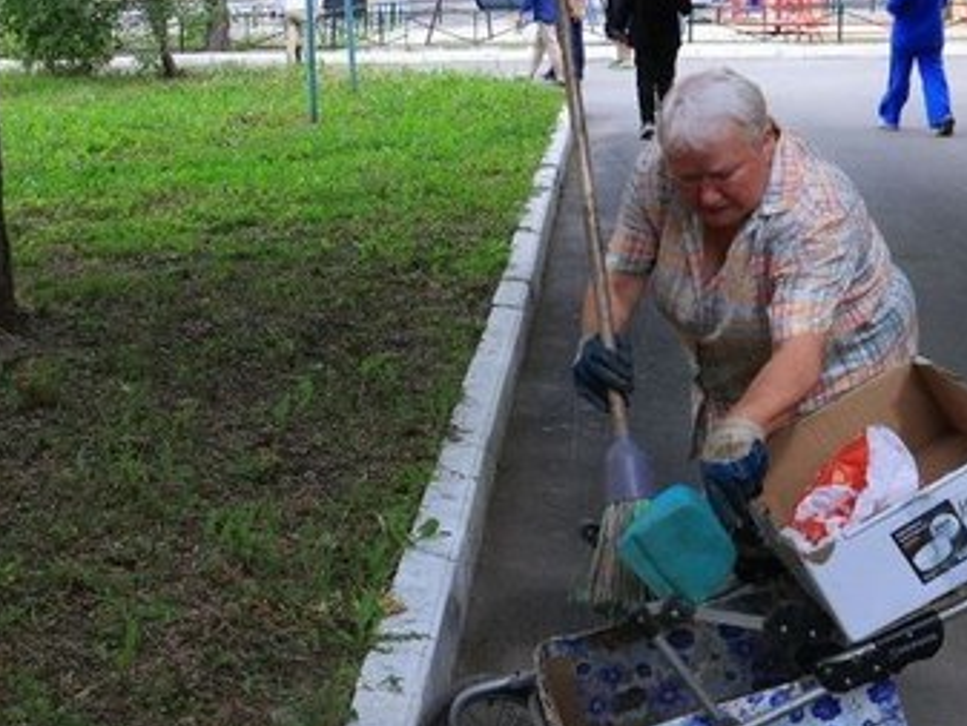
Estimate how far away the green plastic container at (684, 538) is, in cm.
323.0
